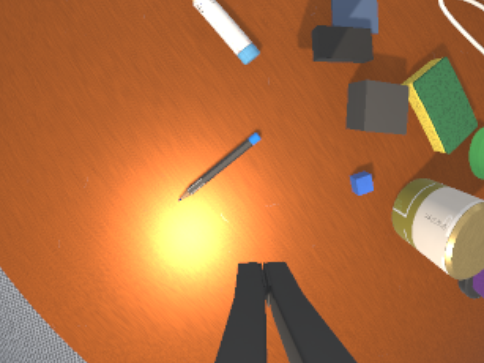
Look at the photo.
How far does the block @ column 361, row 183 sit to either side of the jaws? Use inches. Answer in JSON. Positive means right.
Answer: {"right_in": 4.6}
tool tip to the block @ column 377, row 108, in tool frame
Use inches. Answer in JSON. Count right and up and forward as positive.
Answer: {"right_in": 4.5, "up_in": 3.2, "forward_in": 5.0}
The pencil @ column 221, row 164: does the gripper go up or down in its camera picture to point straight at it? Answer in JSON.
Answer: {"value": "up"}
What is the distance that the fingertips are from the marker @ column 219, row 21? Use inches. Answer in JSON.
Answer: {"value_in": 8.7}
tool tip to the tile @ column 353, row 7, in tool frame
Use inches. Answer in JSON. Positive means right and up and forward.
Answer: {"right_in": 4.4, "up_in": 7.4, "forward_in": 6.5}
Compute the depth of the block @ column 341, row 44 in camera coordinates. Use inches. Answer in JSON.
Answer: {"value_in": 10.3}
